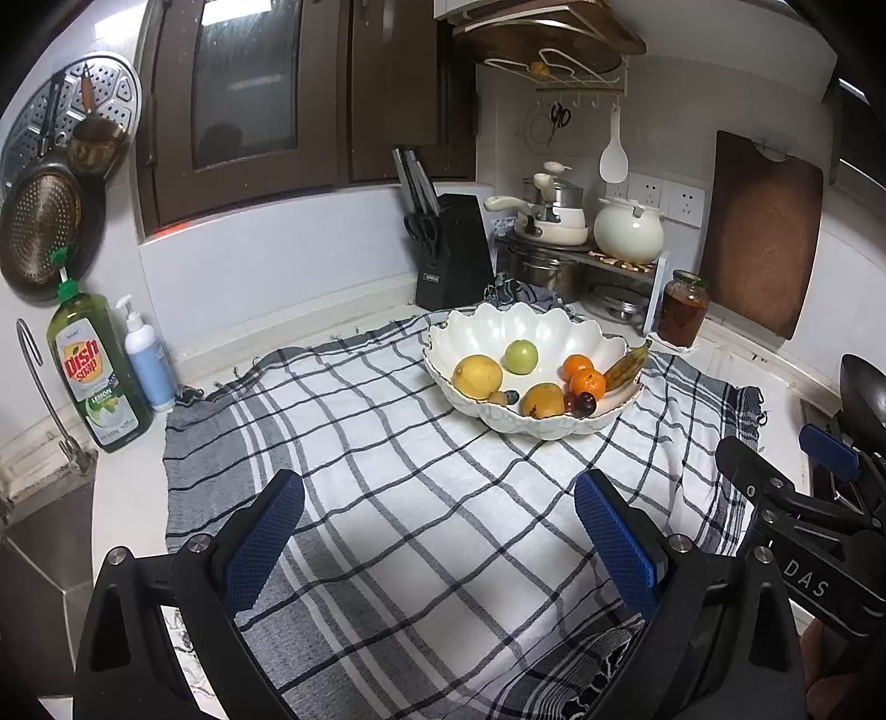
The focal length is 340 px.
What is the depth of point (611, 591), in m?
0.219
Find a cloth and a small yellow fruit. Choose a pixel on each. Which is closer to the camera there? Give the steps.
Cloth: pixel (438, 581), depth: about 23.8 cm
Small yellow fruit: pixel (478, 373), depth: about 39.2 cm
Compare the depths: 23.8 < 39.2
Closer: cloth
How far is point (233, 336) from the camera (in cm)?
50.7
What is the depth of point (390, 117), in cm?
56.9
